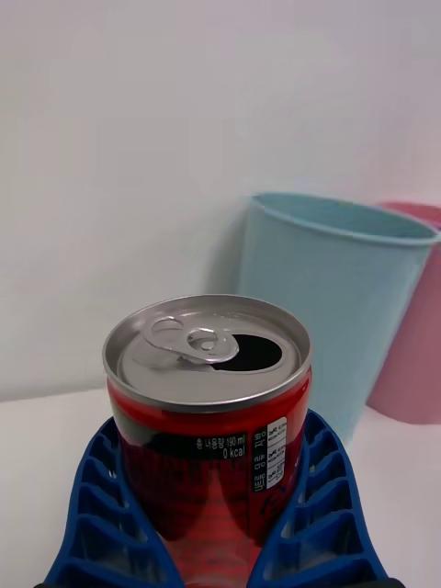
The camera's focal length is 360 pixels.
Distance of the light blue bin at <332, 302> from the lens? The depth is 27.7 cm.
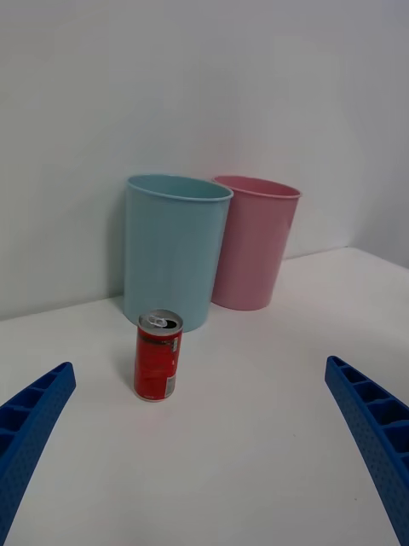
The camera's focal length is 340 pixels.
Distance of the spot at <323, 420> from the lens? The depth is 40.4 cm.
